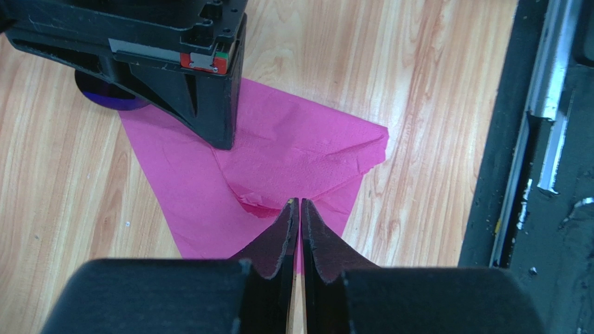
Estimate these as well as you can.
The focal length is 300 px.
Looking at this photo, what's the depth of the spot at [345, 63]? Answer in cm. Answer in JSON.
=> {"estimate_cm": 22.8}
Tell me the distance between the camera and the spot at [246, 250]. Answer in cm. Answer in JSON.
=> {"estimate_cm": 8.6}
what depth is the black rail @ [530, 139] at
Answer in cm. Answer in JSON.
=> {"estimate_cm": 23.8}
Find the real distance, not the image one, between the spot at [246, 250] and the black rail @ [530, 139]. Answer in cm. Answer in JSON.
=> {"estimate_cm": 25.6}
